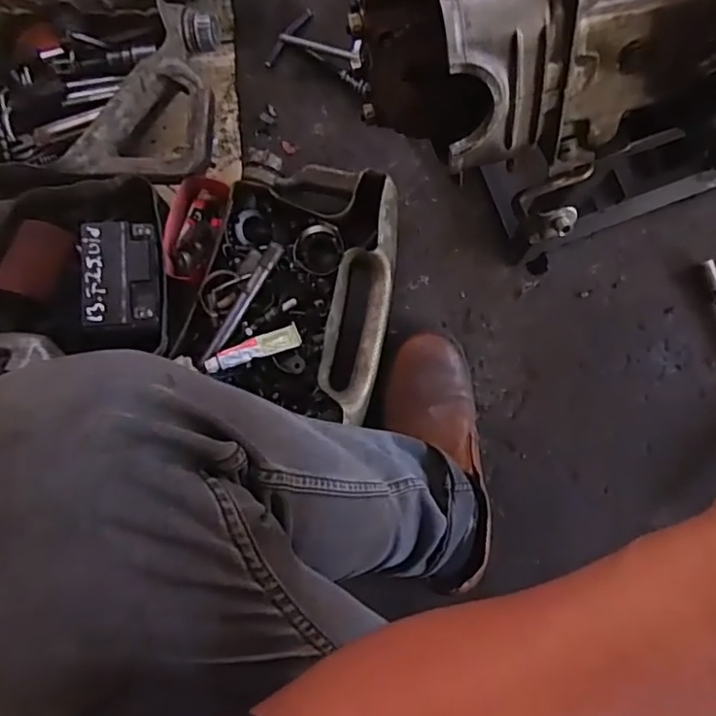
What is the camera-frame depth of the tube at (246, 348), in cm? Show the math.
Opposite edges: (204, 368), (299, 333)
Physical size parallel to the image plane ≈ 11.1 cm
Size in the image = √((299 − 204)² + (368 − 333)²) = 101 px
Focal length ≈ 580 px
Depth = focal length × physical size / size in the image = 580 × 11.1 / 101 = 63.7 cm
